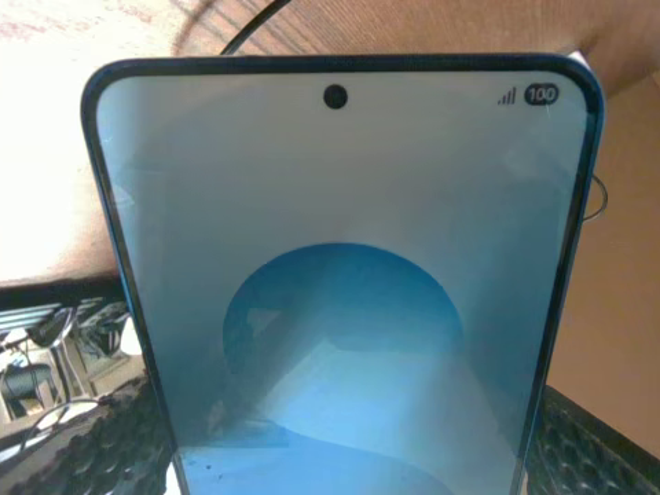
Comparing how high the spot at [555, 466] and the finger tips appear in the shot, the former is lower.
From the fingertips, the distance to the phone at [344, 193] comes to 50mm.
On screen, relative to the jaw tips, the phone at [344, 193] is higher.
